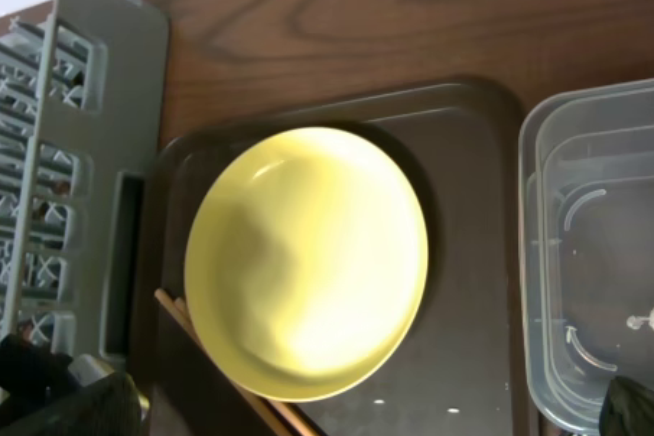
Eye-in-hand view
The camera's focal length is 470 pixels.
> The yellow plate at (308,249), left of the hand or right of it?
Left.
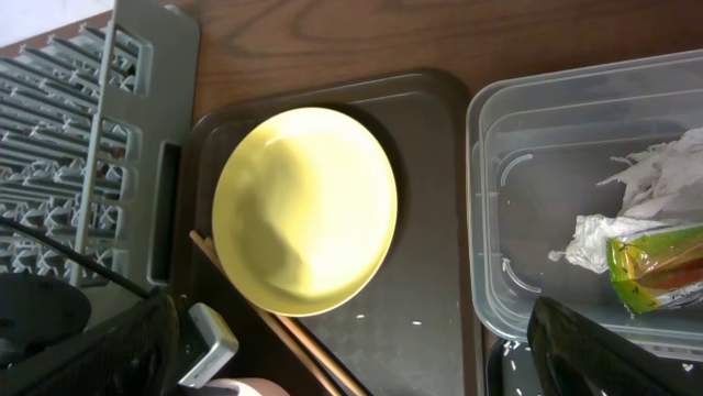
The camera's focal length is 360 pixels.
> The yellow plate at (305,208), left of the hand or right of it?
Left.
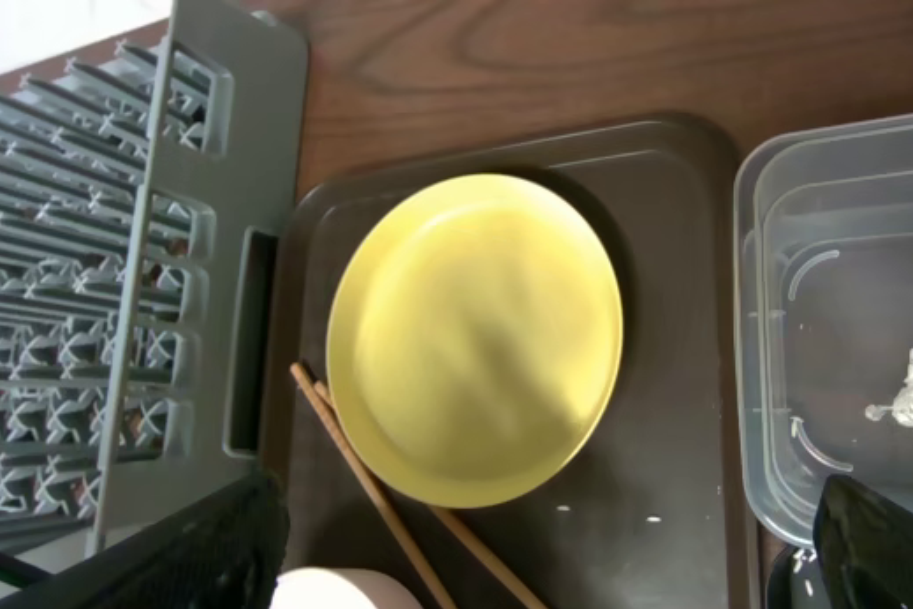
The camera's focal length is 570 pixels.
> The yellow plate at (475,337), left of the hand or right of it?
Left.
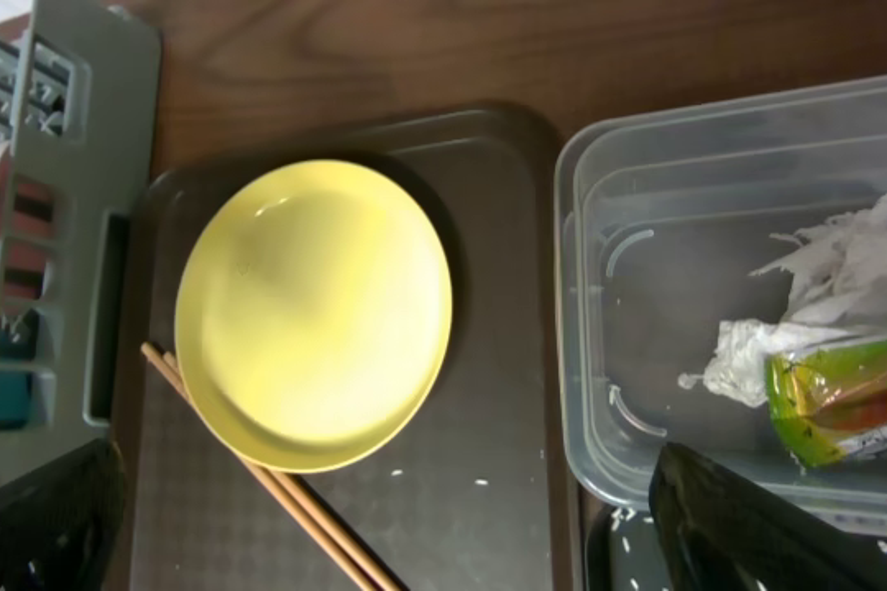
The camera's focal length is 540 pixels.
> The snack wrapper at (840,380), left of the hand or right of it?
Right.
